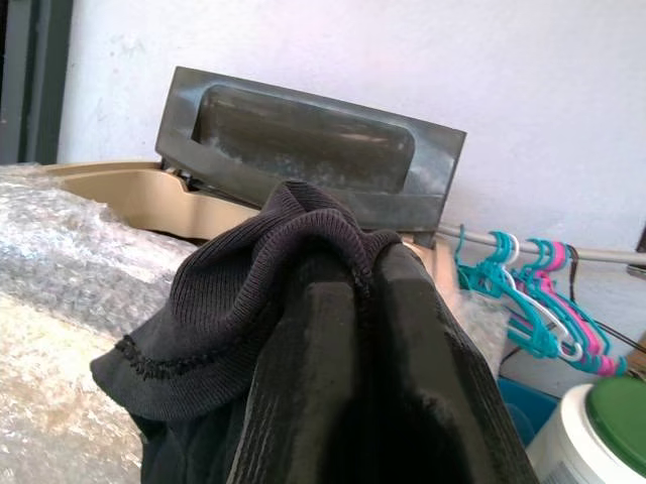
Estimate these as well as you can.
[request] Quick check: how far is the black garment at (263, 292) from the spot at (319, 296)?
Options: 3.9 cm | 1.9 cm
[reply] 1.9 cm
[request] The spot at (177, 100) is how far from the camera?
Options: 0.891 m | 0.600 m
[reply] 0.600 m
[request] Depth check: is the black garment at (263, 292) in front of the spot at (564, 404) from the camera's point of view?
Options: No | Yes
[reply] Yes
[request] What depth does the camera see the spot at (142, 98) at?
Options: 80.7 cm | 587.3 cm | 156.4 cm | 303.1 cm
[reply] 80.7 cm
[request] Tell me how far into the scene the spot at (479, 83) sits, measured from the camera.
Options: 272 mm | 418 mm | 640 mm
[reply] 640 mm
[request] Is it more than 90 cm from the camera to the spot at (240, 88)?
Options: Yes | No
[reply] No
